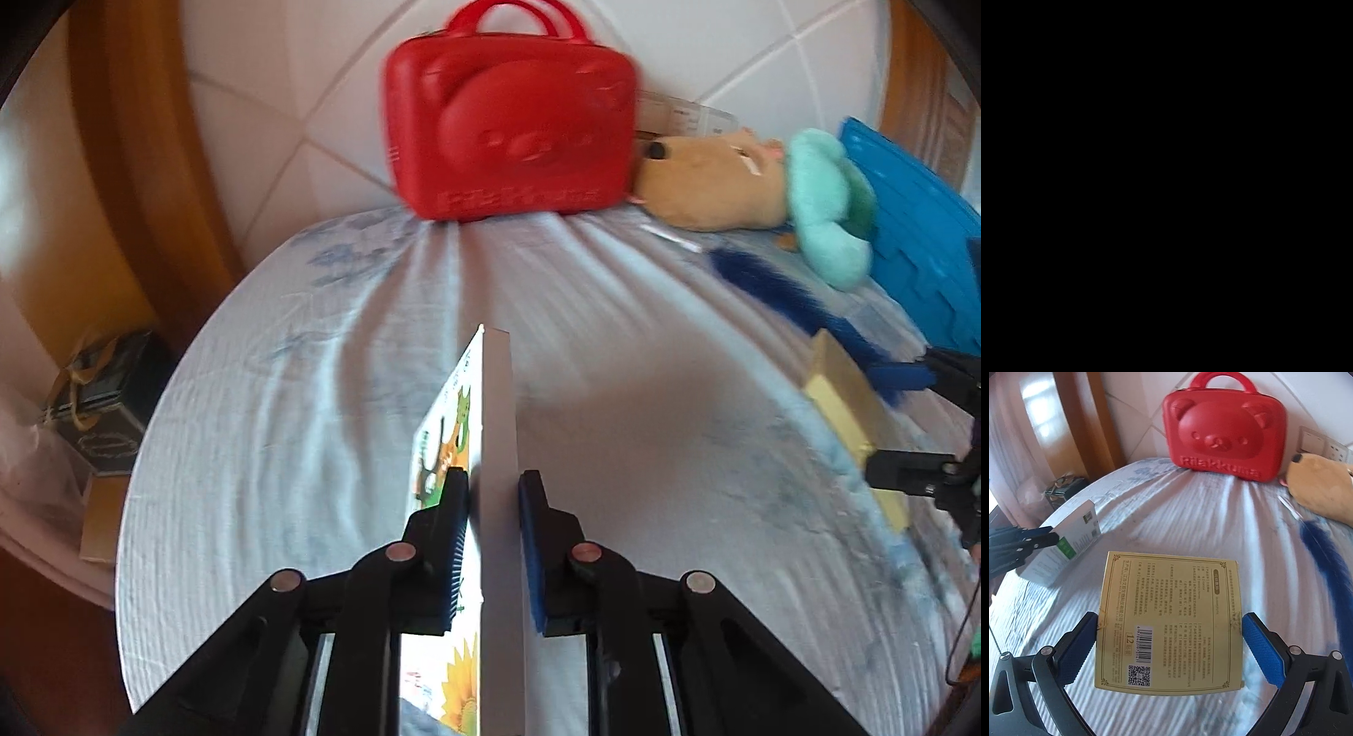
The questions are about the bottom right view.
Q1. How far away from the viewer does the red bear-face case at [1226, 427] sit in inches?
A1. 11.8 inches

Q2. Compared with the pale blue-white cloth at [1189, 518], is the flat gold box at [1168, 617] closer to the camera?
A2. yes

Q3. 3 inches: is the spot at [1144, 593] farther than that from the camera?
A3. yes

